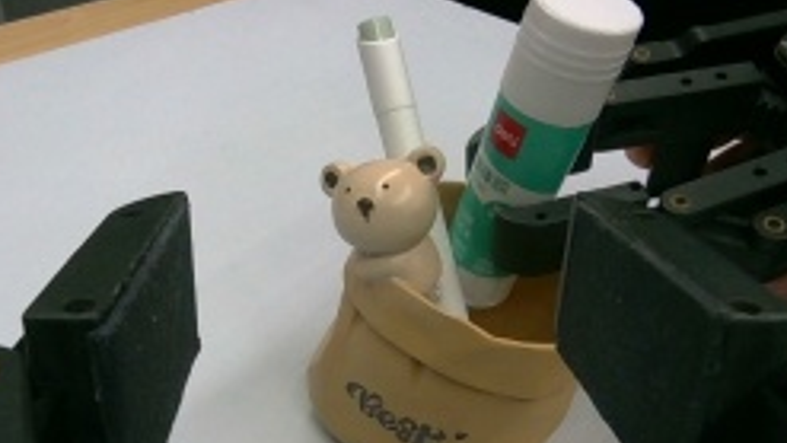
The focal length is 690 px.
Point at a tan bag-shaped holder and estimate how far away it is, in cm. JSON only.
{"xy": [441, 393], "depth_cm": 18.9}
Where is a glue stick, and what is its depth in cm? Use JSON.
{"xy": [581, 20], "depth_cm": 15.5}
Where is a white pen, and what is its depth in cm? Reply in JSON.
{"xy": [380, 46], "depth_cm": 20.0}
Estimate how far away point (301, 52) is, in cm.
47.7
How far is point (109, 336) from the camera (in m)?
0.074
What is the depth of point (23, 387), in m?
0.069
